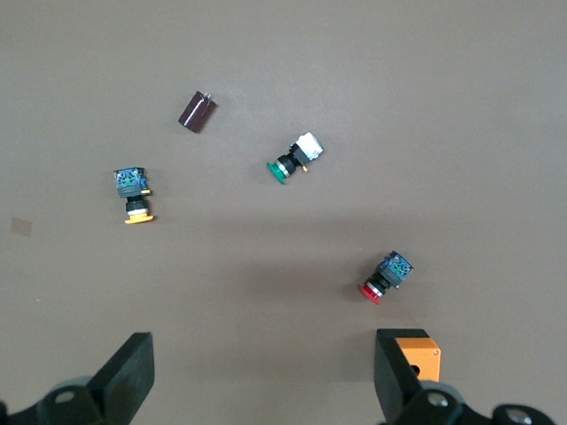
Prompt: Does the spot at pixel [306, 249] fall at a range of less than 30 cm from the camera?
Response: No.

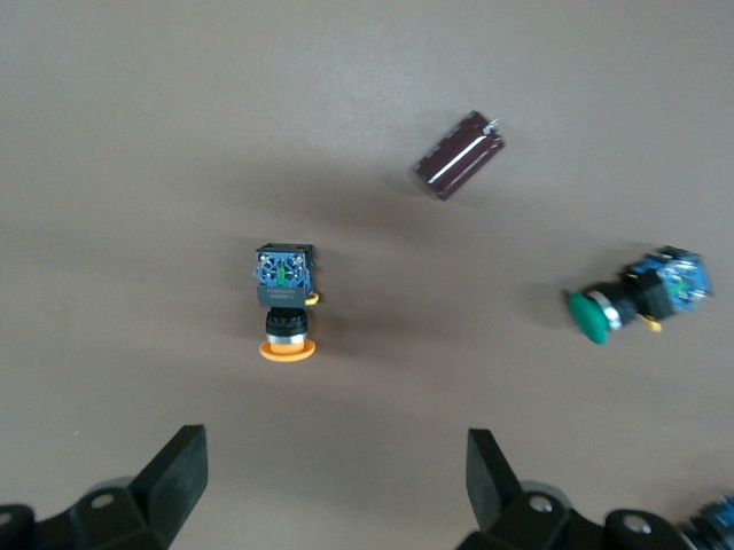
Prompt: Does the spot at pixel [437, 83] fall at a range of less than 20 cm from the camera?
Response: No.

